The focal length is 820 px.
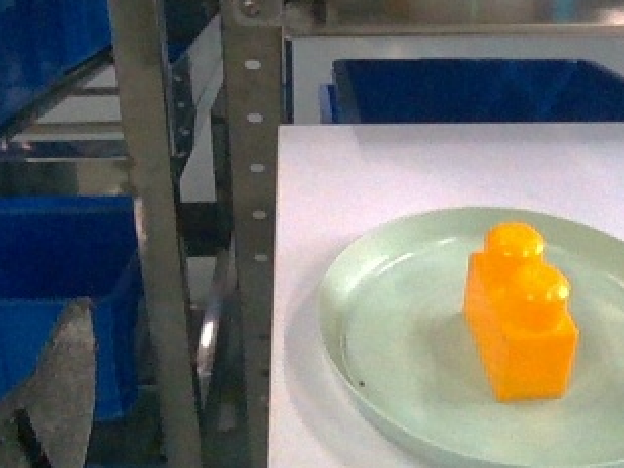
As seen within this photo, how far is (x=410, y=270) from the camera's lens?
427mm

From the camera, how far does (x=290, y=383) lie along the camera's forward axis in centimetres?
36.7

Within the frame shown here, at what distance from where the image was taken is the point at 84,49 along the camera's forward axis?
1.04 meters

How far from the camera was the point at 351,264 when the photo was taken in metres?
0.41

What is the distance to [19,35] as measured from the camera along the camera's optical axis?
0.80m

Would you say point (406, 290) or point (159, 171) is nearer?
point (406, 290)

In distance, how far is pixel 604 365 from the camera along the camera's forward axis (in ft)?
1.22

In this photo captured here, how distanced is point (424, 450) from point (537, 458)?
0.155ft

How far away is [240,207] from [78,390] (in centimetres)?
64.8

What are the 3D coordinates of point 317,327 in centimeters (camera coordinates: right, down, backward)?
(0.3, 4.4, -39.5)

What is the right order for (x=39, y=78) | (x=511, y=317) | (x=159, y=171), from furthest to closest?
1. (x=39, y=78)
2. (x=159, y=171)
3. (x=511, y=317)

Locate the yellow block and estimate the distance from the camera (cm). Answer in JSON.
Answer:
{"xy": [523, 315], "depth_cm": 33.2}

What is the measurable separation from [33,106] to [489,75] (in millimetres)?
564

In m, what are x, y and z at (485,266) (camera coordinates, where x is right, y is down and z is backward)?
(0.077, 0.014, -0.364)

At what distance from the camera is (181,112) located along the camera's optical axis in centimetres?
74.4

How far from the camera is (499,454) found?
12.98 inches

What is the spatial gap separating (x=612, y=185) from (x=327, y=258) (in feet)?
0.66

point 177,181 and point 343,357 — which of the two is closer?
point 343,357
